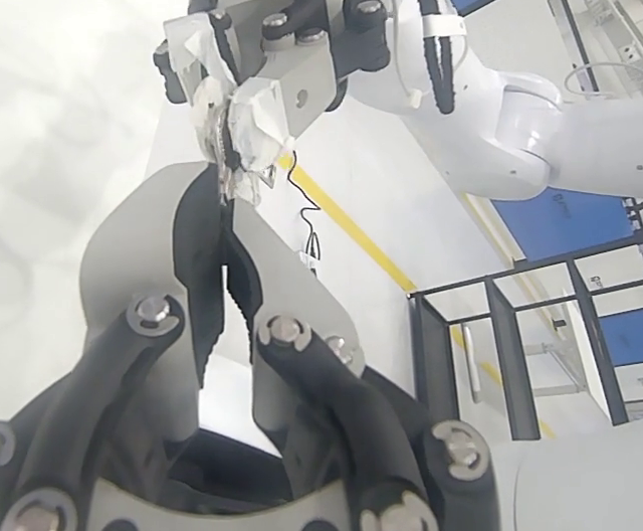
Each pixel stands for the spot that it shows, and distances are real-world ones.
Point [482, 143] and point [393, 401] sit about 38.1 cm from each other.
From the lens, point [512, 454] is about 48.3 cm away.
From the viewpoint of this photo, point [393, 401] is 8.8 cm away.
